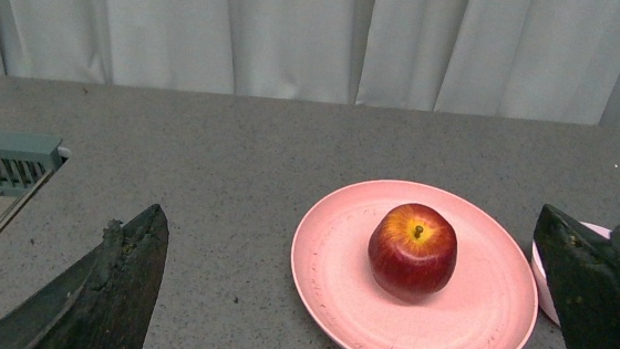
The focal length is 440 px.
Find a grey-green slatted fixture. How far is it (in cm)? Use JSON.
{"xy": [0, 167], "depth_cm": 61.2}
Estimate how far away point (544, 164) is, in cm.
61.6
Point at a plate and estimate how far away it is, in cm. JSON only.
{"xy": [467, 330], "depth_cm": 38.8}
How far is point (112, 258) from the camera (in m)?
0.078
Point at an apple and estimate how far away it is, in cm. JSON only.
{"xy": [413, 242], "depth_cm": 37.9}
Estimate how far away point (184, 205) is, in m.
0.512
